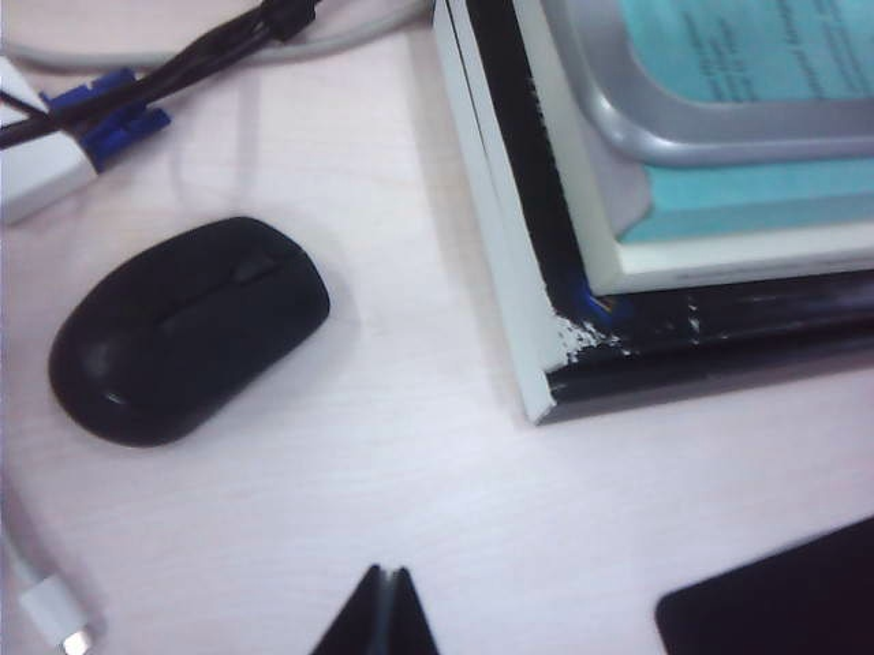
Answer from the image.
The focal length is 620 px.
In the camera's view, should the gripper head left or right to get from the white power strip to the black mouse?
right
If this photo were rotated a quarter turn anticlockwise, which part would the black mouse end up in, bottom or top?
bottom
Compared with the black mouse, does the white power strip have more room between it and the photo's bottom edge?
yes
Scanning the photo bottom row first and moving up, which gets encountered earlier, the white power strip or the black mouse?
the black mouse
